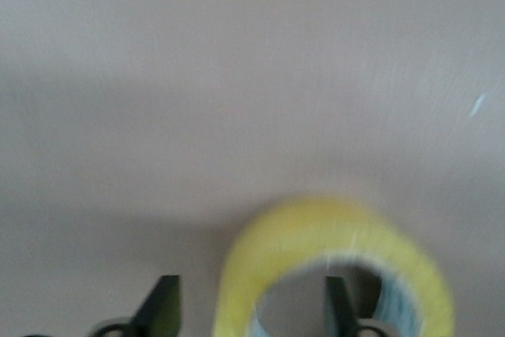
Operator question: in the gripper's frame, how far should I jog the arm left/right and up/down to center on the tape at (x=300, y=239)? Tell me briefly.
Move 2.0 centimetres to the right and 2.3 centimetres up.
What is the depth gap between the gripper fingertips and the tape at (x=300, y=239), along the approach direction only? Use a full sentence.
Counting only the direction the gripper points, the tape at (x=300, y=239) is ahead of the jaw tips by 2.3 centimetres.
